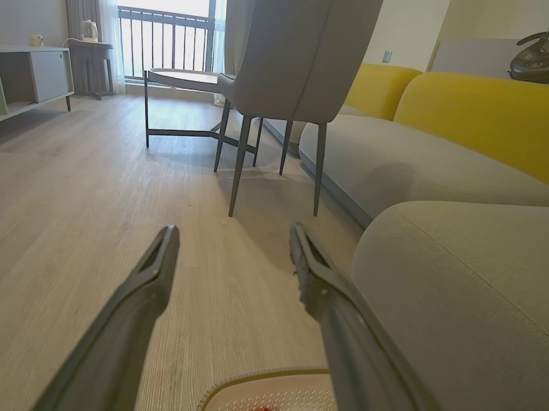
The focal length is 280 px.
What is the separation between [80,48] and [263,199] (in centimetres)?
292.2

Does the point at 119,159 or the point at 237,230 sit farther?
the point at 119,159

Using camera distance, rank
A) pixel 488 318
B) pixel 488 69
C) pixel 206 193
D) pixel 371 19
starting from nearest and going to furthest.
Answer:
pixel 488 318 → pixel 371 19 → pixel 206 193 → pixel 488 69

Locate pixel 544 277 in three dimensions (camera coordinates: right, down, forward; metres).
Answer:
(0.416, 0.111, 0.464)

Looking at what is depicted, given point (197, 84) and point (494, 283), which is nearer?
point (494, 283)

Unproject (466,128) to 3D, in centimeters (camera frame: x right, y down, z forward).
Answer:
(100.6, -40.8, 155.6)

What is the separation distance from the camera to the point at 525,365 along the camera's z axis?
40.0cm

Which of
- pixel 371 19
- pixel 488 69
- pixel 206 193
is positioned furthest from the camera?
pixel 488 69

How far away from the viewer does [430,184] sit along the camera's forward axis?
0.935m

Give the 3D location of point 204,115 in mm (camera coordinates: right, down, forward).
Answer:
(-700, -902, 2690)

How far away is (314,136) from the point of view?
1.717 meters

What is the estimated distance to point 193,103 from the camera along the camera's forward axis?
317.0 cm

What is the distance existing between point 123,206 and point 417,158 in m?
1.160

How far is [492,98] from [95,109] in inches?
117.42

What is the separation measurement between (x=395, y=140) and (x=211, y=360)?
1.126m

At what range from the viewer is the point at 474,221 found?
0.616 m

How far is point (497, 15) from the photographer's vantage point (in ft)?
7.063

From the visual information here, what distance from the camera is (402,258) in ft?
2.011

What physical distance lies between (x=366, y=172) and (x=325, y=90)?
1.271 feet

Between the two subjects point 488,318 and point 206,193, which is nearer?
point 488,318

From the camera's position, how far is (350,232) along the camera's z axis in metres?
1.241

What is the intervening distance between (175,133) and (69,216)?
917 mm

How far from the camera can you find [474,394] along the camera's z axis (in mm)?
450
